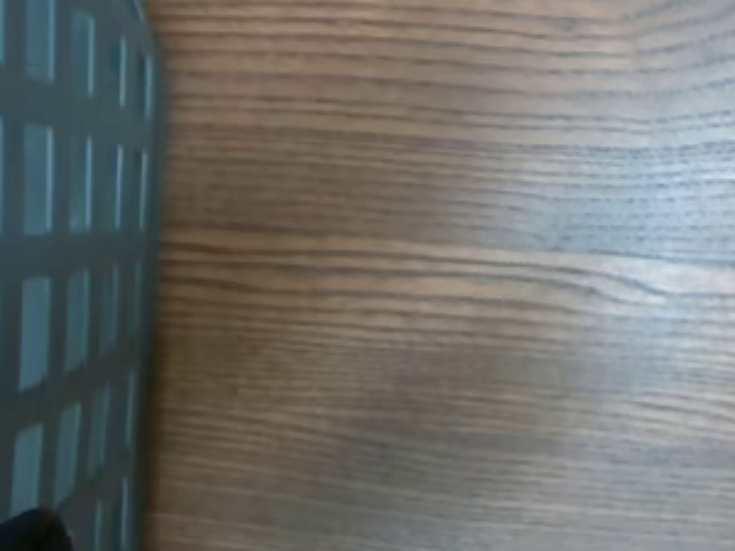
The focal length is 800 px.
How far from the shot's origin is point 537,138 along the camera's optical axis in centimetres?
29.8

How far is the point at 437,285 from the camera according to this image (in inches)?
12.14

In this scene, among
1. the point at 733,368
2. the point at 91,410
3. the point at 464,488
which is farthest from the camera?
the point at 464,488

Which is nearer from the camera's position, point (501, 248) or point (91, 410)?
point (91, 410)

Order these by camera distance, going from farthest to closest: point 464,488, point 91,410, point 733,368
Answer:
point 464,488 → point 733,368 → point 91,410

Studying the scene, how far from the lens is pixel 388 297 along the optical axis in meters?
0.312

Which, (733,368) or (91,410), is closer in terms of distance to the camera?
(91,410)

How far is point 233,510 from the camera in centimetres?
32.8

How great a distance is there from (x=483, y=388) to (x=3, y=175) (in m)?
0.185

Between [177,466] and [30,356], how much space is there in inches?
5.42

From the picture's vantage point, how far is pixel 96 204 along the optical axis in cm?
24.8

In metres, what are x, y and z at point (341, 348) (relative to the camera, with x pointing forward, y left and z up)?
(0.316, 0.009, -0.029)

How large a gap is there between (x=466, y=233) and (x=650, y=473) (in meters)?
0.118

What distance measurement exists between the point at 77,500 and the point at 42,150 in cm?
10.4

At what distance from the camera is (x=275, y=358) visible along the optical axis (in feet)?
1.055

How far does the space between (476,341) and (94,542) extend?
147mm

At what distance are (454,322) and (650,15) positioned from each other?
0.138 m

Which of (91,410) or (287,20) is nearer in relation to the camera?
(91,410)

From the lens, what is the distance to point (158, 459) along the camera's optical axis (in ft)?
1.091

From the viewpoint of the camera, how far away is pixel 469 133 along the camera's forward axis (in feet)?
0.994

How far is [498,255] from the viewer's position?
0.303 m

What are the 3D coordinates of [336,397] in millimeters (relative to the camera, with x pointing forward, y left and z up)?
(318, 11, -48)

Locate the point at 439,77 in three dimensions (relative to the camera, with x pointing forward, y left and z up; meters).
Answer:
(0.304, -0.028, 0.076)
